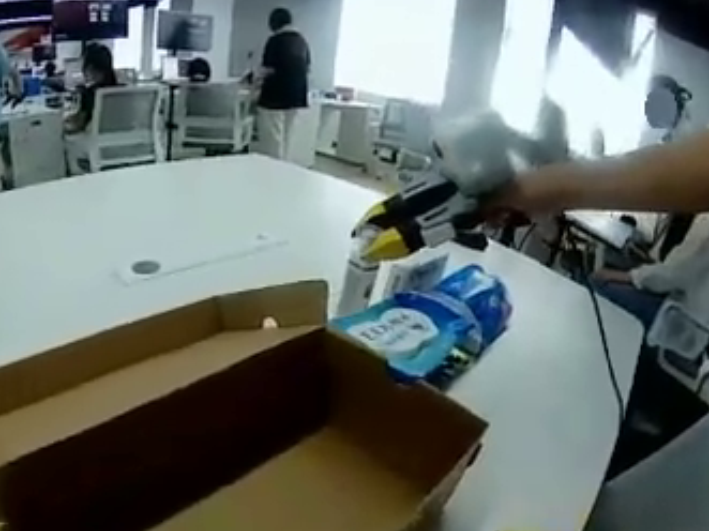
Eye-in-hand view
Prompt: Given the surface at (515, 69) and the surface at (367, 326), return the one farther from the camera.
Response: surface at (515, 69)

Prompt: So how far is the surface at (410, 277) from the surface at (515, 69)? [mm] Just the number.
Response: 4297

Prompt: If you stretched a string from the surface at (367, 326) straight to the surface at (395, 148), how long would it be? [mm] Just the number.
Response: 4292

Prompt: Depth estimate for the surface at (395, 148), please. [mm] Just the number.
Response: 4547

